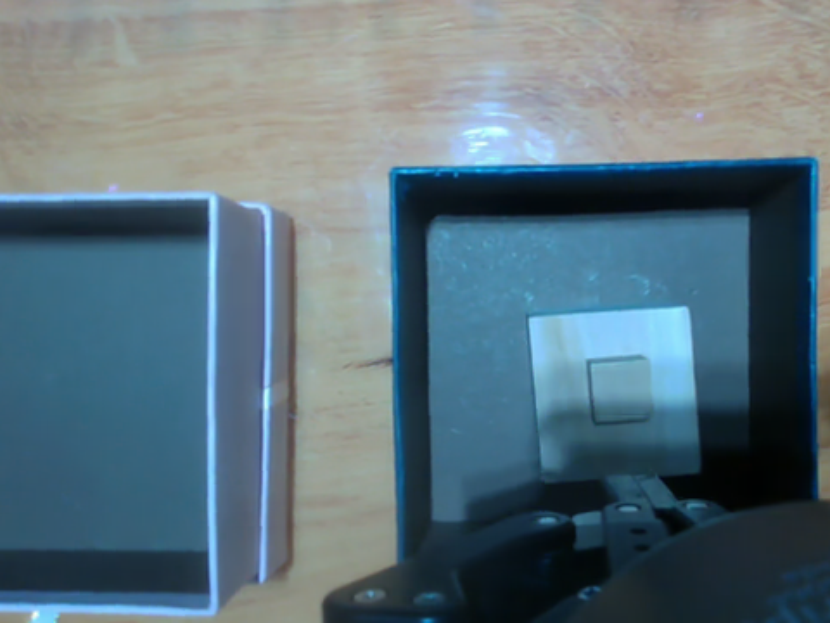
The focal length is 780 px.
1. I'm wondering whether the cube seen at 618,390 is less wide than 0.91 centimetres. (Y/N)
N
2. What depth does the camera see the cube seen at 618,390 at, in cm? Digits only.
27.6
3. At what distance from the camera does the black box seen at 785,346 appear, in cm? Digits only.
29.6
